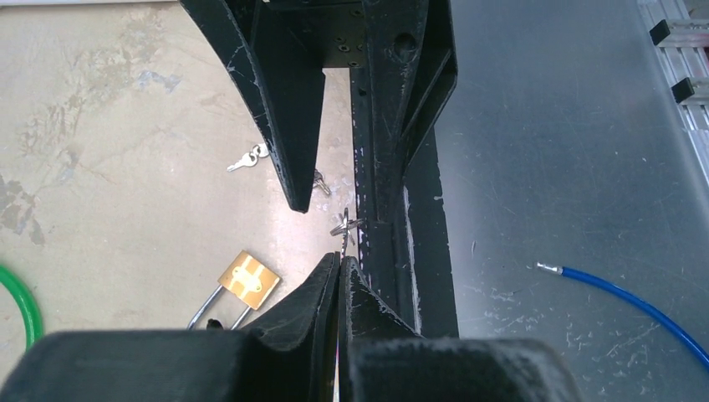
(1) Facing the lens head-on, would the silver key at (247, 161) be off to your right or left?
Solution: right
(2) With the picture turned half a revolution, where would the brass padlock at (247, 278) lie relative to the gripper, left or right?
Solution: right
